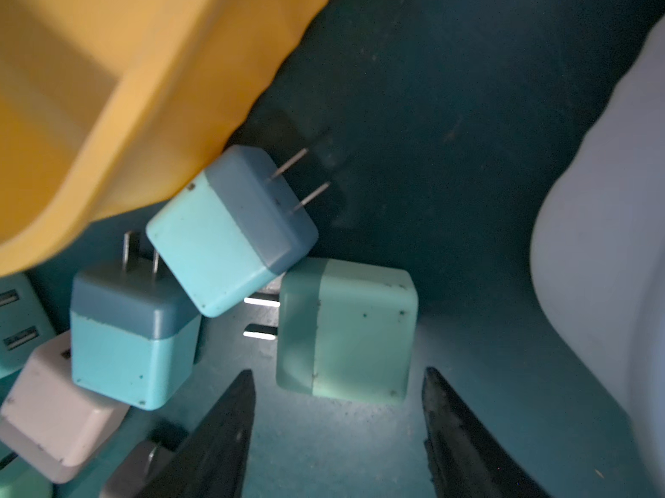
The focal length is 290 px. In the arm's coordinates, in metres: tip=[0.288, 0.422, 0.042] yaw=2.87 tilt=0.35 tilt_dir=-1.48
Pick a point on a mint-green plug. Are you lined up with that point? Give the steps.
Mint-green plug: pixel (346, 332)
Going straight down, the gripper lands at: (347, 393)
Offset right in the image ≈ -0.001 m
Offset up in the image ≈ 0.019 m
Image right, in the arm's axes = (cos(yaw), sin(yaw)) = (cos(2.87), sin(2.87)) = (-0.963, 0.268)
Image up, in the arm's axes = (-sin(yaw), cos(yaw)) = (-0.268, -0.963)
Move = offset right × image right + offset up × image up = -0.001 × (-0.963, 0.268) + 0.019 × (-0.268, -0.963) = (-0.004, -0.019) m
Goal = tip + move = (0.288, 0.422) + (-0.004, -0.019) = (0.284, 0.403) m
Length of the move = √((-0.004)² + (-0.019)²) = 0.019 m
Lined up (within 0.02 m)? 0.019 < 0.02, so yes
